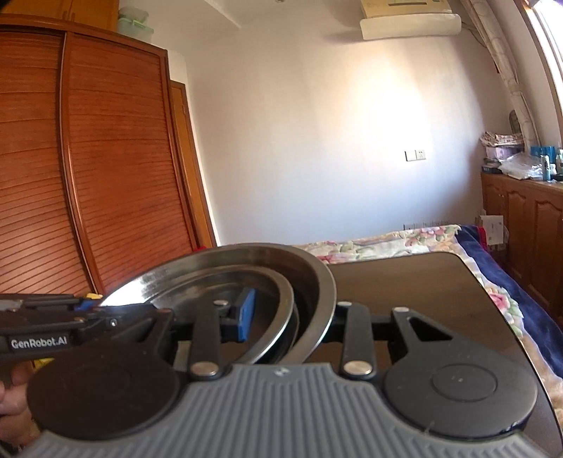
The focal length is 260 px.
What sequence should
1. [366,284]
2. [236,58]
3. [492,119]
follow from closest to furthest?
[366,284], [492,119], [236,58]

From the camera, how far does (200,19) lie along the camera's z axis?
5.371 feet

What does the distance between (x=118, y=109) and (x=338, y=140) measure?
1.60 m

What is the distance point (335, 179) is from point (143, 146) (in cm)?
146.2

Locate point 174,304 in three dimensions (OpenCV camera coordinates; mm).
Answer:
(-81, 53, 178)

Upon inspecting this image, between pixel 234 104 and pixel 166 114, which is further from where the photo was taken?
pixel 234 104

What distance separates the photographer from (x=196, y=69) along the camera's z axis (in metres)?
2.17

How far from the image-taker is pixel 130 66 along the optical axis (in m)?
1.01

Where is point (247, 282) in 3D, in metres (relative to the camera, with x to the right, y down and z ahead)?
(-0.025, 0.034, 0.174)

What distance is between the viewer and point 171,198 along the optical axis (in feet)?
4.39

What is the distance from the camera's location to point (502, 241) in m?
1.35

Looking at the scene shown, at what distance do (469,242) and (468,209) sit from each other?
1010mm

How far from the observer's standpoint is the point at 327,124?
6.463ft

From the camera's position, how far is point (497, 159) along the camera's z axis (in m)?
1.37

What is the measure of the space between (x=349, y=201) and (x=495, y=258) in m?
1.25

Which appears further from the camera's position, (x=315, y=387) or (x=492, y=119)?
(x=492, y=119)

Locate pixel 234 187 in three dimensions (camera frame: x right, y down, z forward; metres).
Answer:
(-0.449, -0.409, 2.375)

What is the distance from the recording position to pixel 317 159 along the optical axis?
2.08m

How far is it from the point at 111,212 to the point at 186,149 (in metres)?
1.46

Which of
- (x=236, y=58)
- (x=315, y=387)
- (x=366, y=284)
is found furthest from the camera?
(x=236, y=58)

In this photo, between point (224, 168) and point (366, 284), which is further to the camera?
point (224, 168)

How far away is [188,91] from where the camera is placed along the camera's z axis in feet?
7.42

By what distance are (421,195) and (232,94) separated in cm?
185.9
